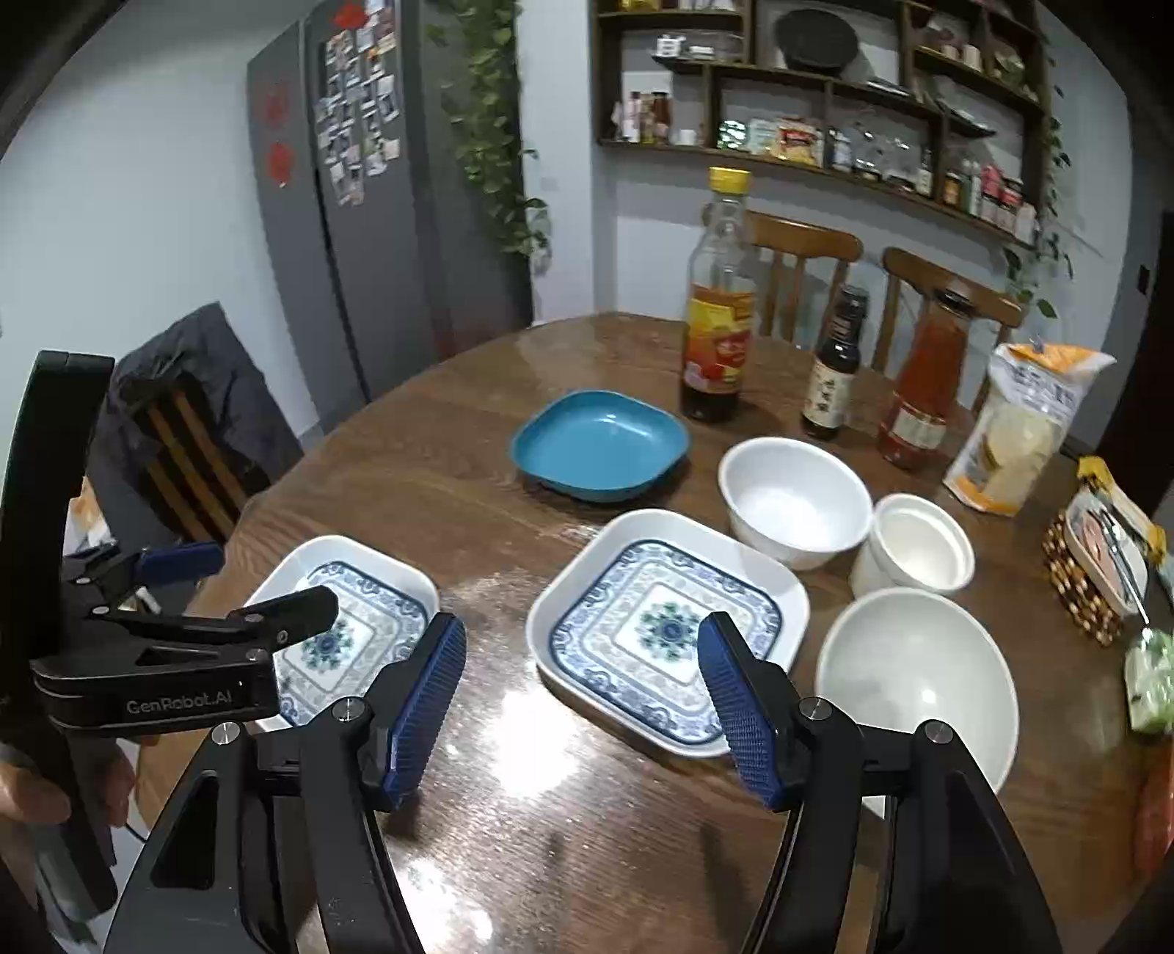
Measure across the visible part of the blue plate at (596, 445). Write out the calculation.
True span ≈ 12.9 cm
Edges: (531, 420), (666, 471)
Span in pixels = sqrt((666 - 531)^2 + (471 - 420)^2) = 144 px
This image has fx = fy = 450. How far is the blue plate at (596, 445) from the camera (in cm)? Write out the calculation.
Distance from the camera = focal length * true span / span in pixels = 450 * 12.9 / 144 = 40.3 cm
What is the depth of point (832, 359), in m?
0.364
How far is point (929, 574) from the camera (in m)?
0.259
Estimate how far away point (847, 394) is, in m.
0.379
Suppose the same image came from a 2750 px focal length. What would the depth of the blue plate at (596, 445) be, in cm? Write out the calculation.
Distance from the camera = focal length * true span / span in pixels = 2750 * 12.9 / 144 = 246.4 cm
